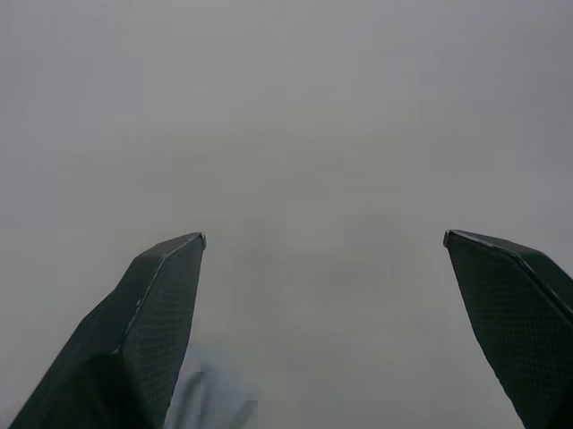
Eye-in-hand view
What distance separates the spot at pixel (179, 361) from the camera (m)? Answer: 0.077
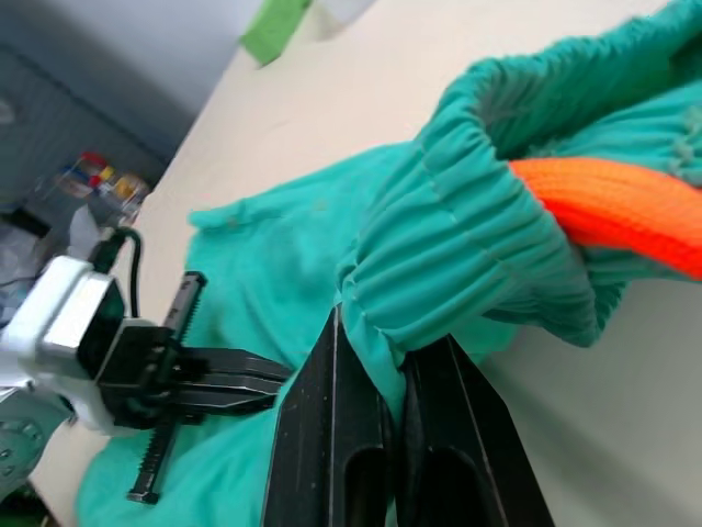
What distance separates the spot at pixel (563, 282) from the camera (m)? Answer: 0.065
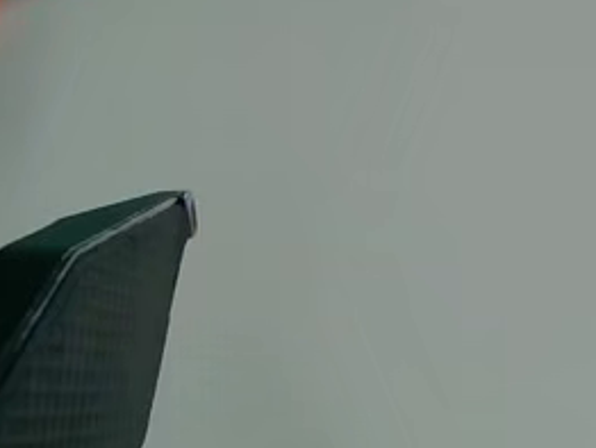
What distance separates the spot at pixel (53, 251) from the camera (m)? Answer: 0.079
